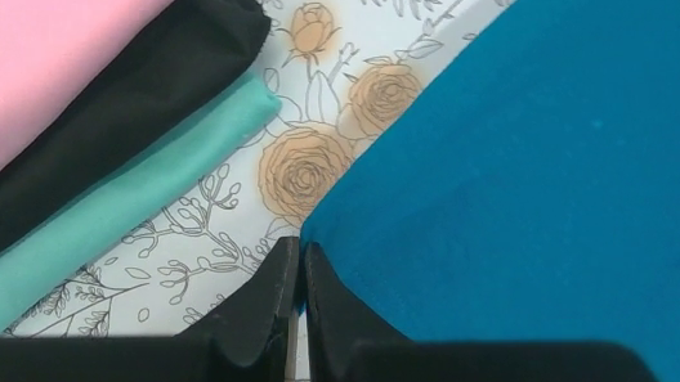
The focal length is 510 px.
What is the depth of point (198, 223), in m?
0.202
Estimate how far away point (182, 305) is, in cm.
20.3
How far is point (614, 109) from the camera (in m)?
0.161
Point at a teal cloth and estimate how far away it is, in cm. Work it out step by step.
Pixel: (9, 284)
Opposite edges: (70, 203), (105, 250)
Span in pixels = sqrt((105 - 70)^2 + (250 - 203)^2) = 59 px
Real span: about 2.3 cm
Distance = focal length * real span / span in pixels = 510 * 2.3 / 59 = 19.9 cm
